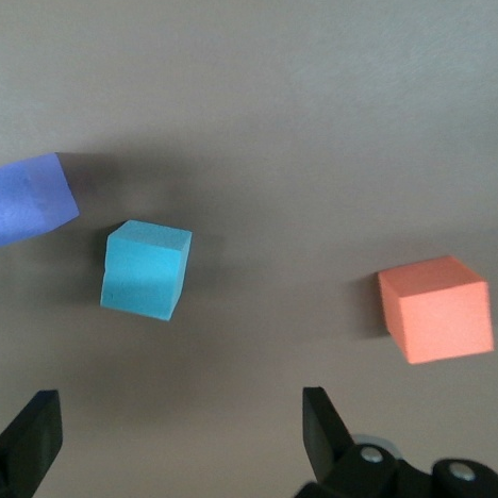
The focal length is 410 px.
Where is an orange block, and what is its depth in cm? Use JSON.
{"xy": [434, 309], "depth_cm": 30.9}
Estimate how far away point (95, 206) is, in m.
0.374
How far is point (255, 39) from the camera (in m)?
0.319
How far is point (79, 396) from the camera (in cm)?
43.7
